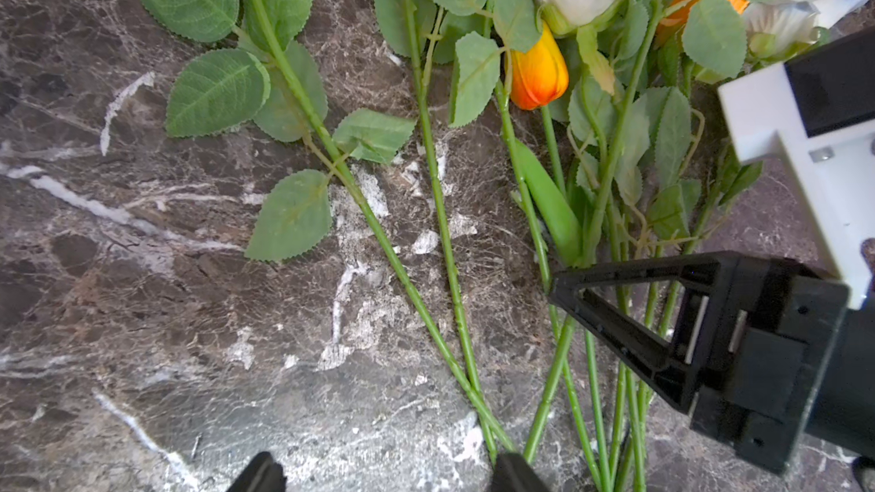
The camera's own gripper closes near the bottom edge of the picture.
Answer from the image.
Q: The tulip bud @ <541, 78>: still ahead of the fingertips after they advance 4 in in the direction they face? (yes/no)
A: yes
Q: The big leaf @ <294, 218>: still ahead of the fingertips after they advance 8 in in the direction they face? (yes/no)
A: no
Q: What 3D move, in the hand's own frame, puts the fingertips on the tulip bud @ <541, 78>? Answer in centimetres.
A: right 8.6, up 7.1, forward 17.3
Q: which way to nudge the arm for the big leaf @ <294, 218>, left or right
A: left
